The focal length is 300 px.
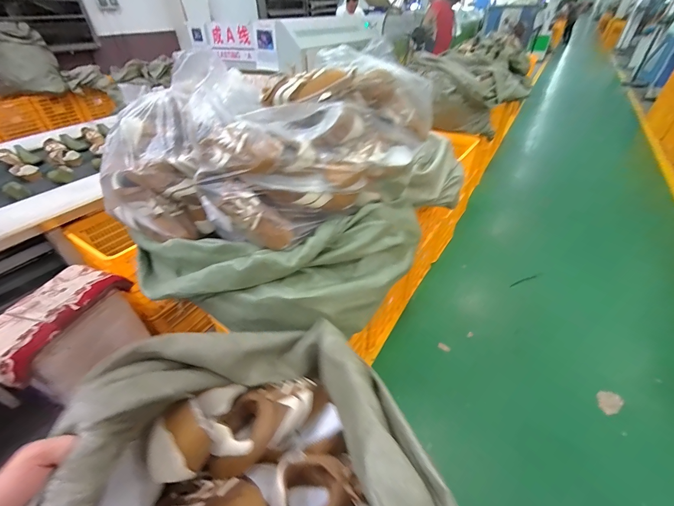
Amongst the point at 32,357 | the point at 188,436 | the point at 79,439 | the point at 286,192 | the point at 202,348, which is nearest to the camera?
the point at 79,439

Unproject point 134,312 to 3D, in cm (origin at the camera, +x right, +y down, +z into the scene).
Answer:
(-84.4, 24.8, 124.0)

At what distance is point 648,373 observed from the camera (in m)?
1.35

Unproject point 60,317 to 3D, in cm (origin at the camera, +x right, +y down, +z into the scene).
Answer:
(-90.2, 21.2, 97.4)

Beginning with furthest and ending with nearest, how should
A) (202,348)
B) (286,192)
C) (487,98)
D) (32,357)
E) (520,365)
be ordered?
1. (487,98)
2. (520,365)
3. (32,357)
4. (286,192)
5. (202,348)

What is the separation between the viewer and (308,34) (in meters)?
2.05

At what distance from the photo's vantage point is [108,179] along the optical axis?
2.162ft

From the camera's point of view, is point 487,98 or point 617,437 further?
point 487,98

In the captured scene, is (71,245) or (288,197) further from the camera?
(71,245)

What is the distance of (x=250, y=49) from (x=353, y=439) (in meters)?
2.65

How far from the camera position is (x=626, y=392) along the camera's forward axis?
1.35 metres

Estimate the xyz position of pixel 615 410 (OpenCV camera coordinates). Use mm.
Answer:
(1212, 684, 1299)

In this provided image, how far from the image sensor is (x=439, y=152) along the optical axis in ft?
3.75

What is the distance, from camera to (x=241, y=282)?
56.6 cm

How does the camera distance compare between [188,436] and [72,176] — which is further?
[72,176]

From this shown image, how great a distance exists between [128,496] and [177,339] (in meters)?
0.19

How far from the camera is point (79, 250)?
1.25 meters

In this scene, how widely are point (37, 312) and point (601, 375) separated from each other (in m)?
2.26

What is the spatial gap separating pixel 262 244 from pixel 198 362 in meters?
0.24

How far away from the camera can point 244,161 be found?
0.52 meters

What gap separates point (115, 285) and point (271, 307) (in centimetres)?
88.5

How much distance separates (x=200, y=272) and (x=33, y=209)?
3.900 feet

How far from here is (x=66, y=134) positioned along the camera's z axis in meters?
1.80
